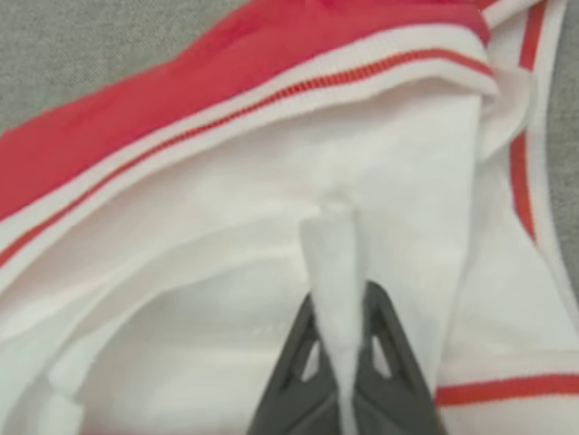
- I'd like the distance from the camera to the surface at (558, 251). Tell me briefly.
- It's about 11 cm away.
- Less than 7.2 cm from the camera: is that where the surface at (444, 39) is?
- no
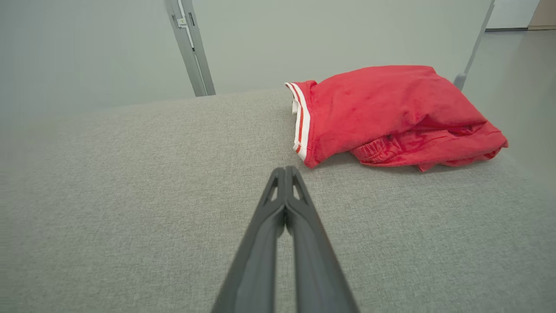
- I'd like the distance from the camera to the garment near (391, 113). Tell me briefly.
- It's about 23 cm away.
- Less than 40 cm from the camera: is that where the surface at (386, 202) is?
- yes
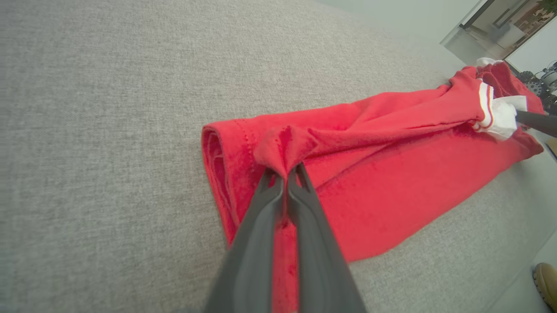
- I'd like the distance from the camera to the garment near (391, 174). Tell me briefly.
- It's about 17 cm away.
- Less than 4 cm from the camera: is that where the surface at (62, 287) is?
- no
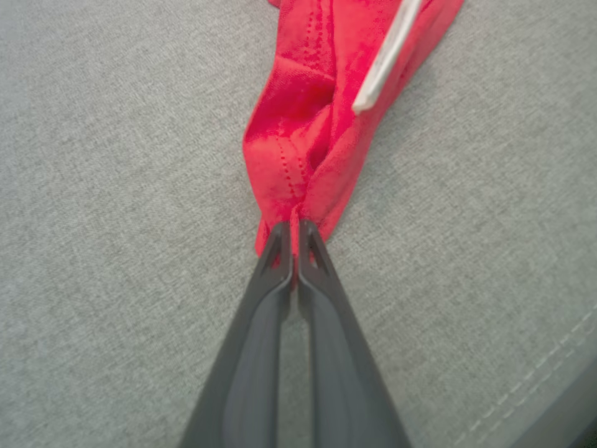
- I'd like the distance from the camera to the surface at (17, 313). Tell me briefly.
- It's about 10 cm away.
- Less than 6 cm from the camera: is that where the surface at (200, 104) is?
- no
